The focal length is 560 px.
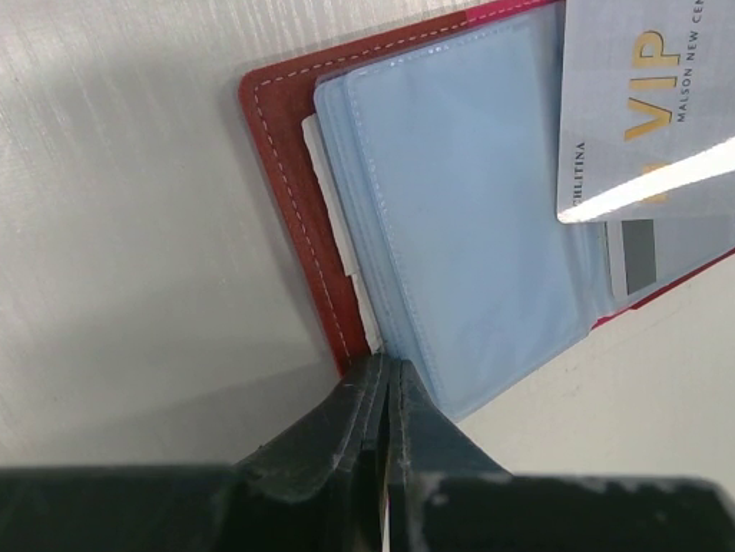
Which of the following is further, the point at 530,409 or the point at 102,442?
the point at 530,409

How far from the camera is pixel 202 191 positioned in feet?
0.41

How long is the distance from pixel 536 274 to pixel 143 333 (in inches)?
4.02

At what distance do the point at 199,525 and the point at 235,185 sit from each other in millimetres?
104

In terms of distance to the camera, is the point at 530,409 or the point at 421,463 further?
the point at 530,409

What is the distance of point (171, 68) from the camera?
0.12m

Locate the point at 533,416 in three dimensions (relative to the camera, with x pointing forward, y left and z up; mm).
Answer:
(184, -56, -47)

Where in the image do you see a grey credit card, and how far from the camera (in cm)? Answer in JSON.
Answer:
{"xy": [661, 83], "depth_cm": 14.2}

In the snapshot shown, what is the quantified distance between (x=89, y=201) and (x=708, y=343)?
22.0 cm

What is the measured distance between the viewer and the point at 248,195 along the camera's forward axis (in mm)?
130

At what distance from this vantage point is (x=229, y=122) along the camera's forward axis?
12.5 centimetres

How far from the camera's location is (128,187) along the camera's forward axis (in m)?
0.12

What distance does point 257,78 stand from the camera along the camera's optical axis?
12.3 centimetres

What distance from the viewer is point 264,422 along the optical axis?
145 millimetres

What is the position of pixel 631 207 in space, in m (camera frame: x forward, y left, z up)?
(0.158, -0.076, 0.020)

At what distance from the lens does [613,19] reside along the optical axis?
13.7 cm

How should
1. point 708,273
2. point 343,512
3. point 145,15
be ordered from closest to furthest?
1. point 343,512
2. point 145,15
3. point 708,273

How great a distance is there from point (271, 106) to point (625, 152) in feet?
0.31
